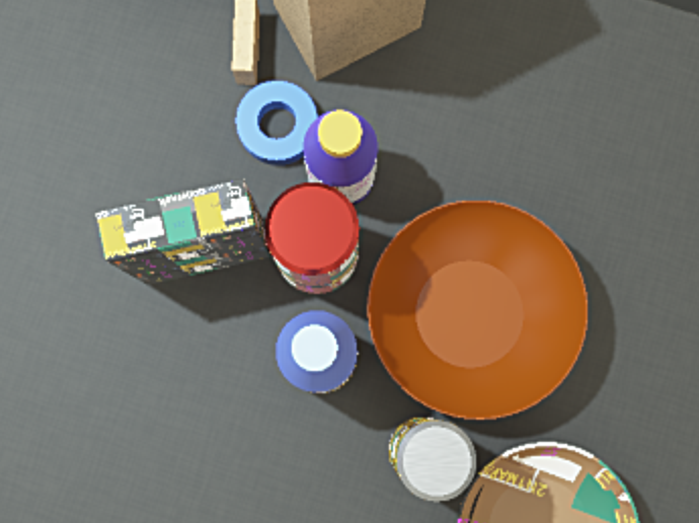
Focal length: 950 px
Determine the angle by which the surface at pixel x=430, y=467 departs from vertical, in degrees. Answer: 90°
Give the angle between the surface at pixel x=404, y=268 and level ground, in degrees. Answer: 45°
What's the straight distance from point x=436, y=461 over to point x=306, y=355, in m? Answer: 0.11 m
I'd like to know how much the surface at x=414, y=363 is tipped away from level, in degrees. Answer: 44°
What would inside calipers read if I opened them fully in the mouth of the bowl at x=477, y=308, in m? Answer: 0.16 m
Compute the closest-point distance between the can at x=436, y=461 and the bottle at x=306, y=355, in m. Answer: 0.05 m
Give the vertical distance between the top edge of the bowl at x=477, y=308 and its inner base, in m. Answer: 0.05 m
